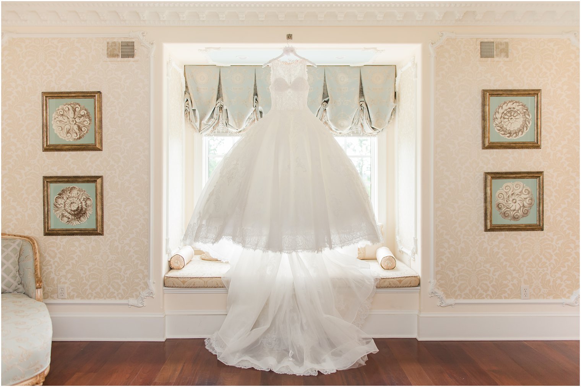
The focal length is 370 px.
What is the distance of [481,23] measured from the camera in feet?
10.8

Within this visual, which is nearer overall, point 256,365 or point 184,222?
point 256,365

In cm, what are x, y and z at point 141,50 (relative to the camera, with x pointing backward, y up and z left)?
(-329, 126, 132)

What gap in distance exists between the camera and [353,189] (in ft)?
8.95

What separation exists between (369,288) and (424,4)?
2411 mm

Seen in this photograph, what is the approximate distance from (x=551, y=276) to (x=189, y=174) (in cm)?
372

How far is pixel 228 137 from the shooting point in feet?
14.0

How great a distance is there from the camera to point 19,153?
3279mm

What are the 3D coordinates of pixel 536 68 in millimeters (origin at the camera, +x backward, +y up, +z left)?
(-3318, 1113, -2183)

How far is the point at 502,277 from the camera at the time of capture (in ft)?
10.9

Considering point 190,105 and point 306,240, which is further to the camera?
point 190,105

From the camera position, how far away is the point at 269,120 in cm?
301

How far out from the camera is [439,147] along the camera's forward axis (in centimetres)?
331

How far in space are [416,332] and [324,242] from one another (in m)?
1.51

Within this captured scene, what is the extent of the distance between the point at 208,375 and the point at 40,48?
311cm

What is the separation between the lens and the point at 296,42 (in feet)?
10.8

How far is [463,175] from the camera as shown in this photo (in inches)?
130

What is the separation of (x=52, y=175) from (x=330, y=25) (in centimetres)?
278

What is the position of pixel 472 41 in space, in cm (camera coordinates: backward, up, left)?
(-330, 135, -161)

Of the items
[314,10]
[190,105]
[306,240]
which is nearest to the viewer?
[306,240]

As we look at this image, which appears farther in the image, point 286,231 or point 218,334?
point 218,334

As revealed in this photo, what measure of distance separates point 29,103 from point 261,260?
2471 millimetres

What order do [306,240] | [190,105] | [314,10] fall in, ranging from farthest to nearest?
[190,105] > [314,10] > [306,240]
